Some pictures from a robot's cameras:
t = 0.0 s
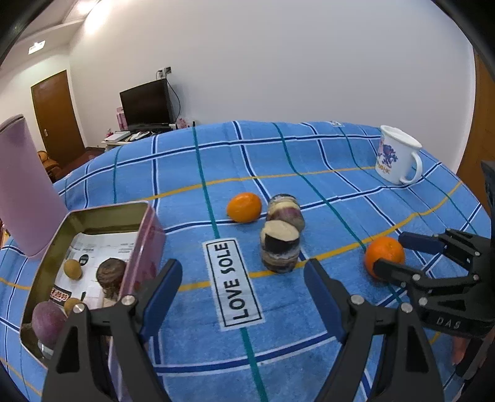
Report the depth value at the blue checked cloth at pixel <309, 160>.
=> 327 millimeters.
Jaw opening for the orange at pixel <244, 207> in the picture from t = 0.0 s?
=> 41 millimeters.
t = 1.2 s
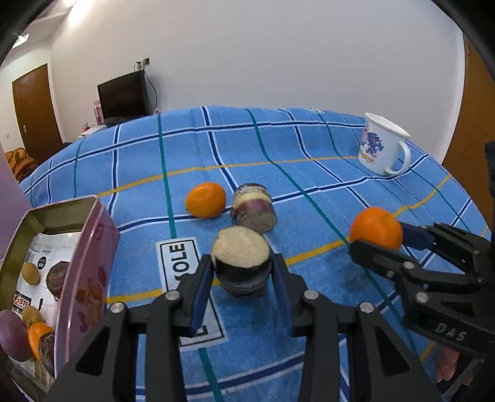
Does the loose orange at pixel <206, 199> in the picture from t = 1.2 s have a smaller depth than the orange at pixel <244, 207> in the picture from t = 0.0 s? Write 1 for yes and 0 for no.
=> 1
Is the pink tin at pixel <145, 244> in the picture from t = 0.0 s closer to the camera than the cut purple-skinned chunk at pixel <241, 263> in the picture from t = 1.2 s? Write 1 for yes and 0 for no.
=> 0
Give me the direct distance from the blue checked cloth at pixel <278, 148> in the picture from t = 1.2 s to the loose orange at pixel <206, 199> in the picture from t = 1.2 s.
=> 180 millimeters.
